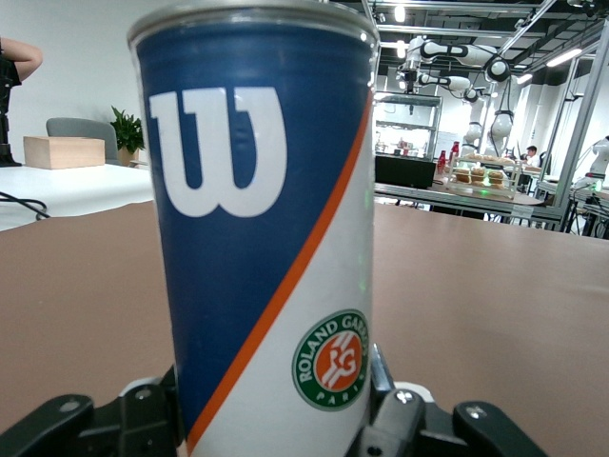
[request] Range to pixel <14, 164>?
[reply] About 1130 mm.
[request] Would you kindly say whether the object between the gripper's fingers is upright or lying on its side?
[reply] It is standing upright.
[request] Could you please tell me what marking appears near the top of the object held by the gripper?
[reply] It has a large white letter "W" on a dark blue background.
[request] In three-dimensional space, how far apart are the can near <258, 219> and pixel <394, 361>?
[reply] About 289 mm.
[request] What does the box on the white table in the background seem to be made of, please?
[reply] Light-coloured wood
[request] distance camera pixel <119, 175>
[reply] About 1169 mm.
